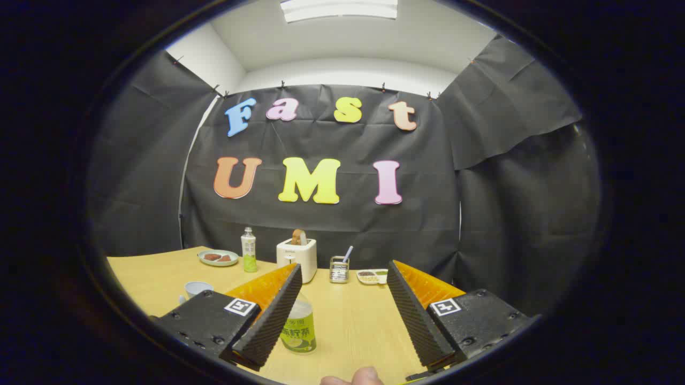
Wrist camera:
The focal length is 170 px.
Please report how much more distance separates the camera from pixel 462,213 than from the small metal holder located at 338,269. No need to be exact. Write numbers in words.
one hundred sixty-three millimetres
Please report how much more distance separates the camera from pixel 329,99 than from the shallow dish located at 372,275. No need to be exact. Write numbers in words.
three hundred sixty millimetres
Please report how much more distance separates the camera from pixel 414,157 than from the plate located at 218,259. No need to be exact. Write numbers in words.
three hundred forty-one millimetres
